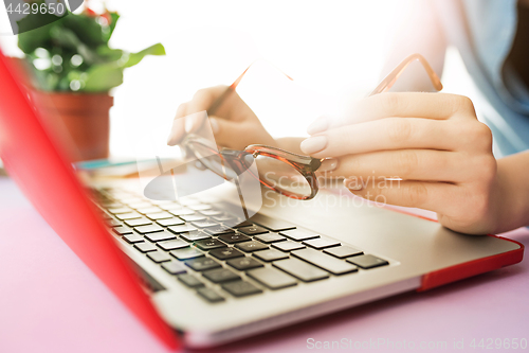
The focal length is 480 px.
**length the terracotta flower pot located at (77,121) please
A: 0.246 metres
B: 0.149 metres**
B

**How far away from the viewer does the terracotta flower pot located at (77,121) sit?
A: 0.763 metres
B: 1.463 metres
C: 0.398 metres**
A

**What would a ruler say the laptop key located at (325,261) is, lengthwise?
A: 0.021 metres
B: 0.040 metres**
B

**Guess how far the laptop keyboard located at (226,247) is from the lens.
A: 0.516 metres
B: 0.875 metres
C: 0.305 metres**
C

